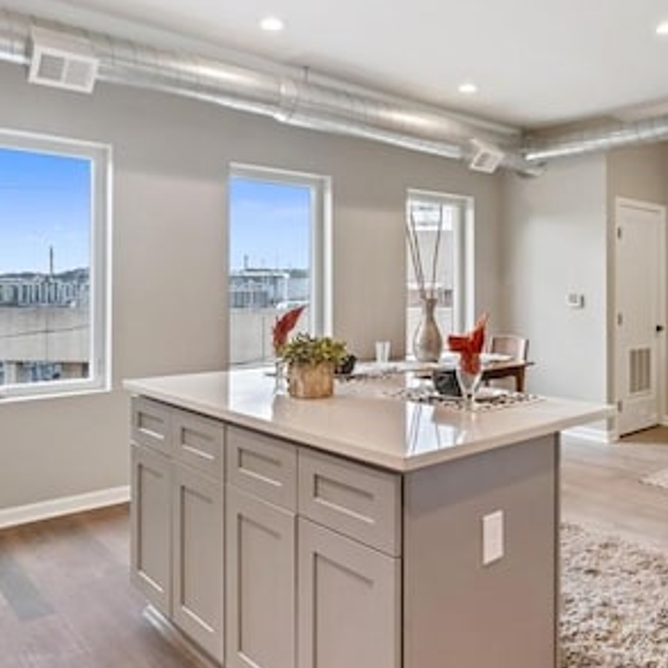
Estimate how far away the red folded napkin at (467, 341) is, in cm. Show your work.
Edge pixels: (482, 315), (471, 373)
True size: about 19.0 cm
Size in the image = sqrt((482 - 471)^2 + (373 - 315)^2) = 59 px
Focal length: about 670 px
Depth = focal length * true size / size in the image = 670 * 19.0 / 59 = 215.8 cm
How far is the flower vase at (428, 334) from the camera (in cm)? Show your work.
Edge pixels: (430, 296), (427, 362)
True size: about 31.7 cm
Size in the image = sqrt((430 - 427)^2 + (362 - 296)^2) = 66 px
Depth = focal length * true size / size in the image = 670 * 31.7 / 66 = 321.8 cm
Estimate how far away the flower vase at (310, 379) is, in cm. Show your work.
Edge pixels: (286, 381), (335, 381)
True size: about 17.9 cm
Size in the image = 335 - 286 = 49 px
Depth = focal length * true size / size in the image = 670 * 17.9 / 49 = 244.8 cm
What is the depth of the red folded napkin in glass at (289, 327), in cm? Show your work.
Edge pixels: (301, 304), (275, 357)
True size: about 23.4 cm
Size in the image = sqrt((301 - 275)^2 + (357 - 304)^2) = 59 px
Depth = focal length * true size / size in the image = 670 * 23.4 / 59 = 265.7 cm
